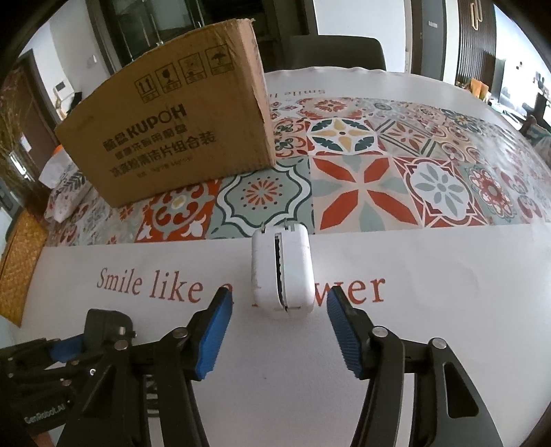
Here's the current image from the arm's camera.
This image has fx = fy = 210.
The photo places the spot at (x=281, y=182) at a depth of 19.5 centimetres.
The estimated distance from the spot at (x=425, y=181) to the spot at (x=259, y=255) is 18.3 centimetres.
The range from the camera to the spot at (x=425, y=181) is 17.1 centimetres.
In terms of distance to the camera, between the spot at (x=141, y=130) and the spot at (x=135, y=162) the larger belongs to the spot at (x=135, y=162).
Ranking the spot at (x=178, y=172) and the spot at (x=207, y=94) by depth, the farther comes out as the spot at (x=178, y=172).
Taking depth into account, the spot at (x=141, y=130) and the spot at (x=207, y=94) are 7.3 centimetres apart.
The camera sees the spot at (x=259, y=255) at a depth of 10.4 centimetres.
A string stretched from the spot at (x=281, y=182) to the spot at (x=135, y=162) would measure 15.5 centimetres.
